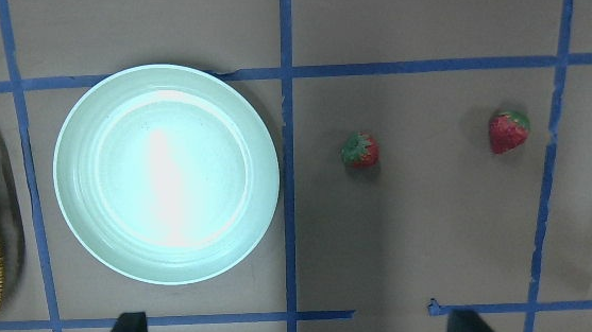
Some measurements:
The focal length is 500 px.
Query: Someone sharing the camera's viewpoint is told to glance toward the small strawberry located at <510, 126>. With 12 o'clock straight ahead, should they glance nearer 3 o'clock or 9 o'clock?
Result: 3 o'clock
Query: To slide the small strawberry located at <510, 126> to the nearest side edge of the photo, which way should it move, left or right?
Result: right
